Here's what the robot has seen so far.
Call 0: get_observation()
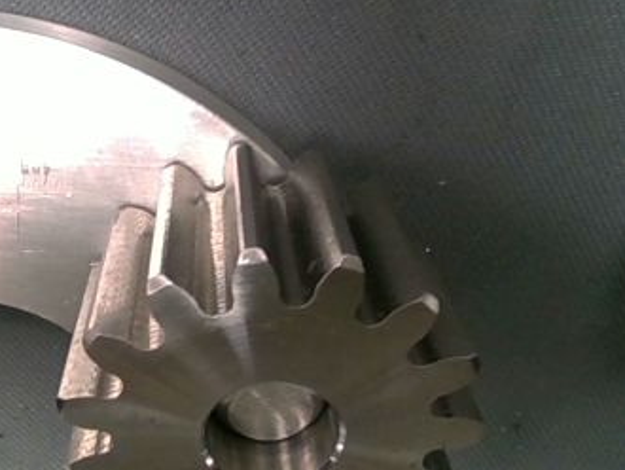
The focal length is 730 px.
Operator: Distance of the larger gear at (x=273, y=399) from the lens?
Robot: Approx. 9.4 centimeters
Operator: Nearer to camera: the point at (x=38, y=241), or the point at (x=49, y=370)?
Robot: The point at (x=38, y=241)
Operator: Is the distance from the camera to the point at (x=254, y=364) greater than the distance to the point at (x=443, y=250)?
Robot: No
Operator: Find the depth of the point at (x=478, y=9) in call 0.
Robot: Approx. 10.7 centimeters
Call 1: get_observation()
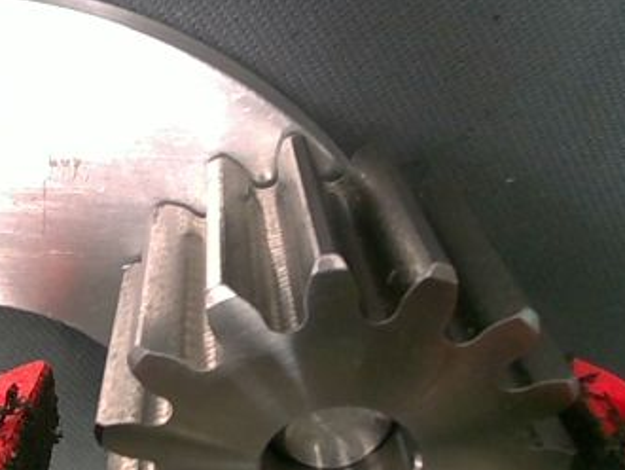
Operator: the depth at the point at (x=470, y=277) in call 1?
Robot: Approx. 7.8 centimeters
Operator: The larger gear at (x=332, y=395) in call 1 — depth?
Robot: Approx. 7.4 centimeters
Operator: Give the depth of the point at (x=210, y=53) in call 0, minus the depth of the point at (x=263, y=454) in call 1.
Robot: 2.1 centimeters
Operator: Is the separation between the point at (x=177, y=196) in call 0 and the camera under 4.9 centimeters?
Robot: No
